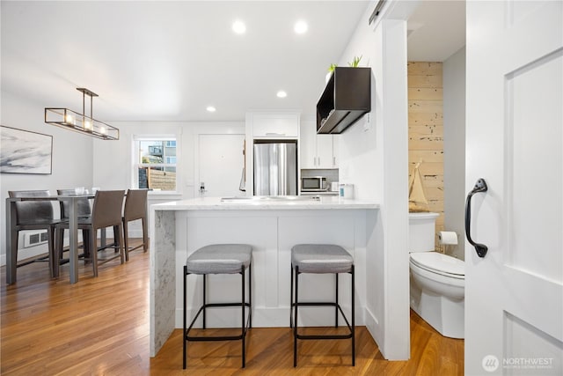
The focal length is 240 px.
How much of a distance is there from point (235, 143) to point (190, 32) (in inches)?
114

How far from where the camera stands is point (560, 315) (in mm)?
561

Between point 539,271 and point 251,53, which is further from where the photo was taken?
point 251,53

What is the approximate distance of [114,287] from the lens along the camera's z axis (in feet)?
8.23

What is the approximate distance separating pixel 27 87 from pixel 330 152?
178 inches

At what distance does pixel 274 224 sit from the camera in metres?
1.77

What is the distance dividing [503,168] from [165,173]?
5.32m

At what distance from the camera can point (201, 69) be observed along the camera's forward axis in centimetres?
266

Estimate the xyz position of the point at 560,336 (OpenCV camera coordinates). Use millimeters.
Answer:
(654, 348, 555)

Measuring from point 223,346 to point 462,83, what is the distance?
10.4ft

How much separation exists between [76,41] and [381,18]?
2562 millimetres

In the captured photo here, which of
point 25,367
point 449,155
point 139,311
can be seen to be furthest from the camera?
point 449,155

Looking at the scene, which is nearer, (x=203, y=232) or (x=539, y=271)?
(x=539, y=271)

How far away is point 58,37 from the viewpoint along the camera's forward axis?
81.1 inches

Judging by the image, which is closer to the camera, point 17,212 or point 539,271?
point 539,271

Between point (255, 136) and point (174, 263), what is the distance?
2.89 metres

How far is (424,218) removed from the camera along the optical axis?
2.11 m

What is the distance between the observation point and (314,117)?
4.54 meters

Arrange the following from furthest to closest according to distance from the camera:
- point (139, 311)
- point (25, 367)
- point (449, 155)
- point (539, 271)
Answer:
point (449, 155) → point (139, 311) → point (25, 367) → point (539, 271)

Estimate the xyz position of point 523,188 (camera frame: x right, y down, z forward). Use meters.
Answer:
(0.66, 0.00, 0.65)

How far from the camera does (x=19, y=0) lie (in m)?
1.66

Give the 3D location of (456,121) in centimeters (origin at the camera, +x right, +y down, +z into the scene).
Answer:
(182, -68, 246)

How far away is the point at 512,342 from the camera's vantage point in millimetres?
689
